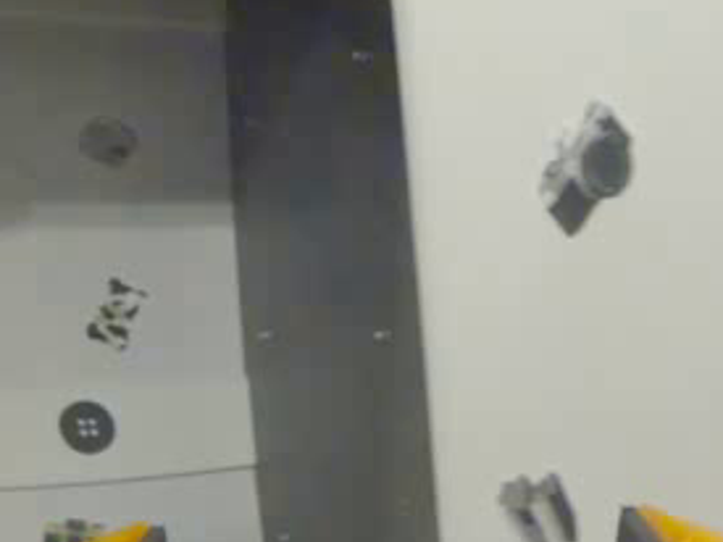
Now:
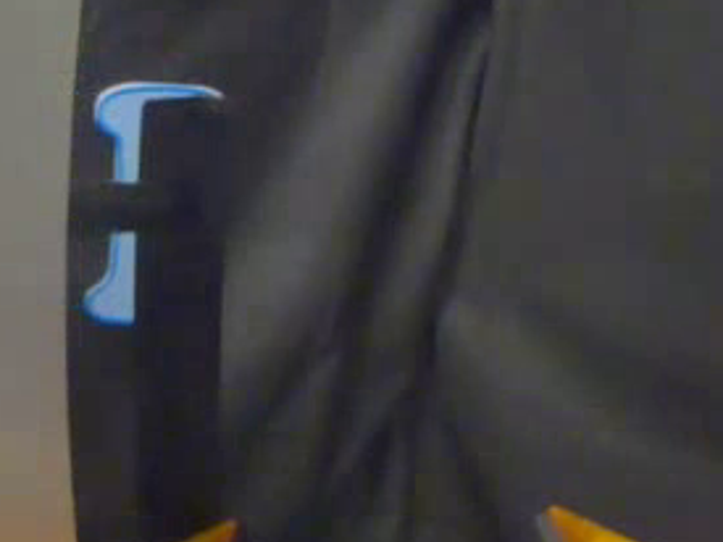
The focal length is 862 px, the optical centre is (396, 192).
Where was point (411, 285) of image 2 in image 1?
out of view
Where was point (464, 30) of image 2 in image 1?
out of view
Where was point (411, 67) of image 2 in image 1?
hidden
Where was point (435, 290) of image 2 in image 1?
out of view
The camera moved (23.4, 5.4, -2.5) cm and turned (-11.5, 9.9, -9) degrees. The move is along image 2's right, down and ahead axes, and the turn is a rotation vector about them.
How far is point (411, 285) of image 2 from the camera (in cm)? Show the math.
Same point in image 1: out of view, so can't triangulate
Depth ≈ 131.8 cm
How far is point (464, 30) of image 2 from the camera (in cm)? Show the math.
Same point in image 1: out of view, so can't triangulate
Depth ≈ 132.7 cm
